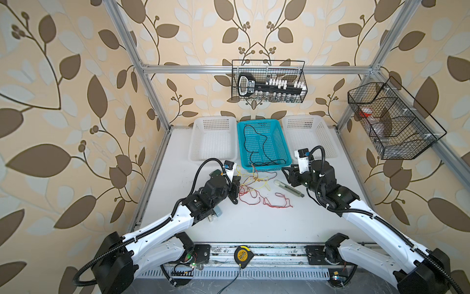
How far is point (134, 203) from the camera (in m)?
0.93
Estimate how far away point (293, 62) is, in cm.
91.5
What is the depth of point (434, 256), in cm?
39.8
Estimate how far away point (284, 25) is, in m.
0.79
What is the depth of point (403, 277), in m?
0.44
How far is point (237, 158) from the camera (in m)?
0.95
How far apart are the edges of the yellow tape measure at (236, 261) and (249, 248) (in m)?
0.07
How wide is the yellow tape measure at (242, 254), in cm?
7.0
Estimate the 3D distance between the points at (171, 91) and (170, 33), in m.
0.32
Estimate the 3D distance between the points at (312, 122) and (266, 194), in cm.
57.1
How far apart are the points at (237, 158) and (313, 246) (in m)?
0.53
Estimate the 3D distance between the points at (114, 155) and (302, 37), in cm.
99.1
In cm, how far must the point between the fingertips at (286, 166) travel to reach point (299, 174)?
10.4
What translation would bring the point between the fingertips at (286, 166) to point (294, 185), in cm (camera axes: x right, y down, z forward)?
0.7, 6.2, -9.1
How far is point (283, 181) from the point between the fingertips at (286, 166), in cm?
21.0
